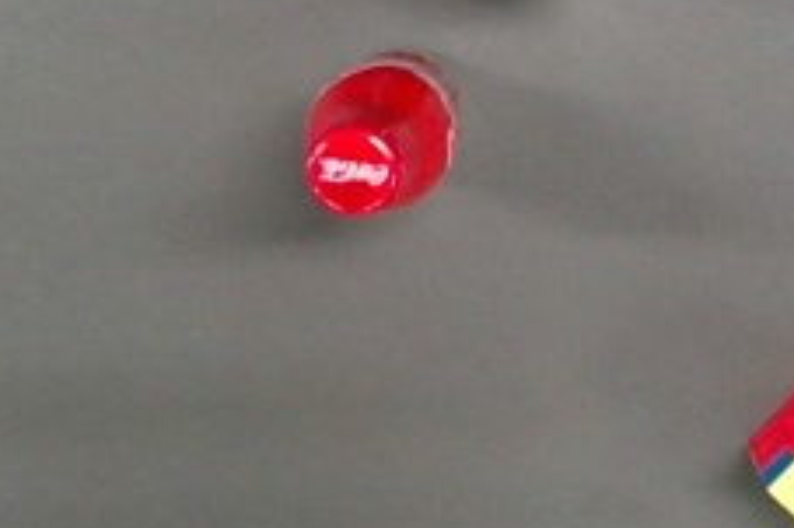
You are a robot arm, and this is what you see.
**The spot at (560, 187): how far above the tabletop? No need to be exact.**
0cm

